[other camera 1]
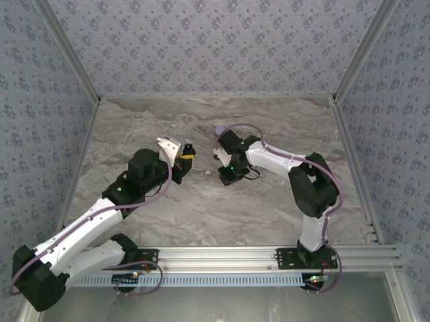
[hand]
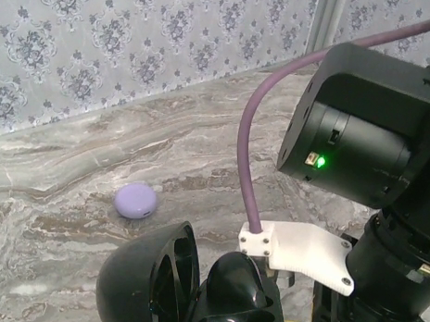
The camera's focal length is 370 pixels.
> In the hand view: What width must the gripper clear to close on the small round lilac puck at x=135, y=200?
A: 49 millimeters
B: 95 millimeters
A
